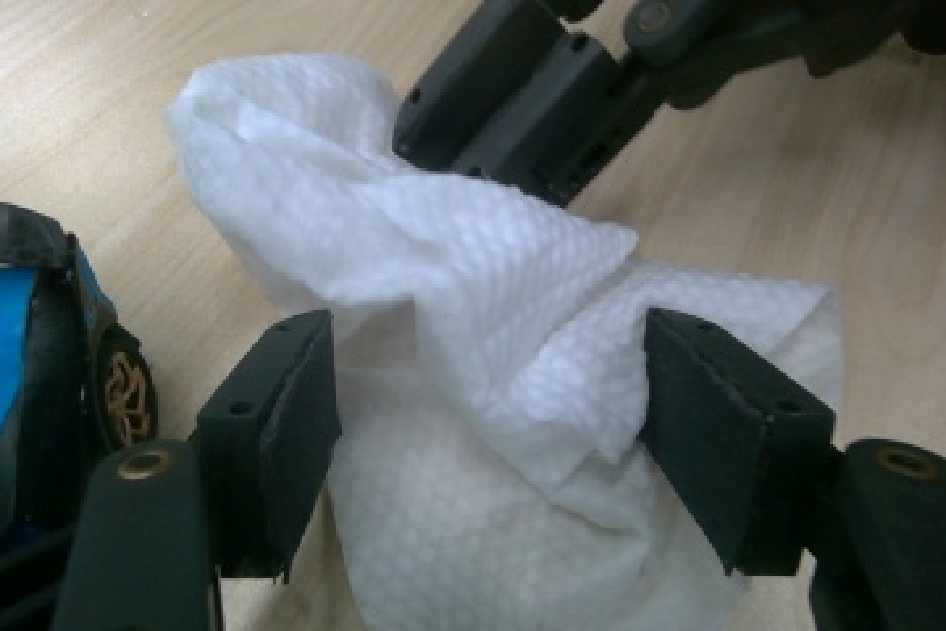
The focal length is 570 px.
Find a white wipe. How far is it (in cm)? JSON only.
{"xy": [508, 395], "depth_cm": 8.2}
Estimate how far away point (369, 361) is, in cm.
9.2
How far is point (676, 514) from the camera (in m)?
0.088
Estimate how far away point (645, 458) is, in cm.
8.8
